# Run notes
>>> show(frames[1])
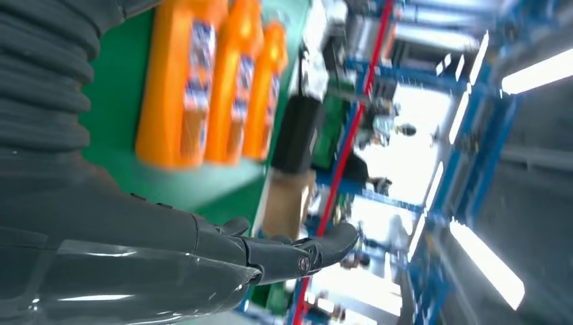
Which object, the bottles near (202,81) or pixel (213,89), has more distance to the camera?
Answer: pixel (213,89)
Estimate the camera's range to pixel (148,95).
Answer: 362 millimeters
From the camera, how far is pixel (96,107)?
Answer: 333 millimeters
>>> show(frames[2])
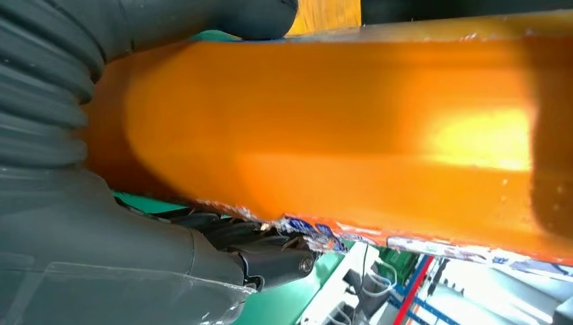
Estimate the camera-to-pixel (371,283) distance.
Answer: 842 millimeters
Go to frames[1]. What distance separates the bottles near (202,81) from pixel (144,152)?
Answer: 118 millimeters
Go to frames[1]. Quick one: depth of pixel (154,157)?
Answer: 368 millimeters
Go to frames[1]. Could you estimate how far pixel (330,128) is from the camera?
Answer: 2930 millimeters
